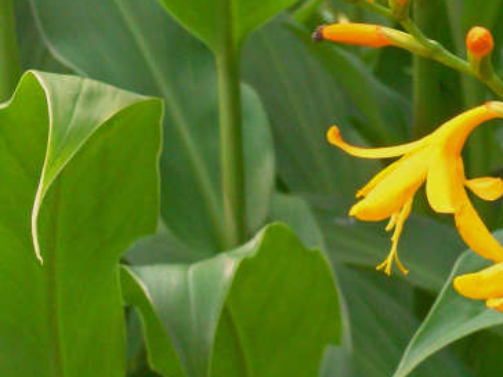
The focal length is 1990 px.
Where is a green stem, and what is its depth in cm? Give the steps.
Position in the image: (231, 145)
Opposite edges: (228, 47), (235, 245)
Size in pixels = sqrt((235 - 228)**2 + (245 - 47)**2) = 198 px
True size ~ 5.6 cm
Depth = focal length * true size / size in pixels = 1990 * 5.6 / 198 = 56.3 cm
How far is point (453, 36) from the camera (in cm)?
71.6
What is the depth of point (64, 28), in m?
0.603
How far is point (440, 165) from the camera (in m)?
0.380
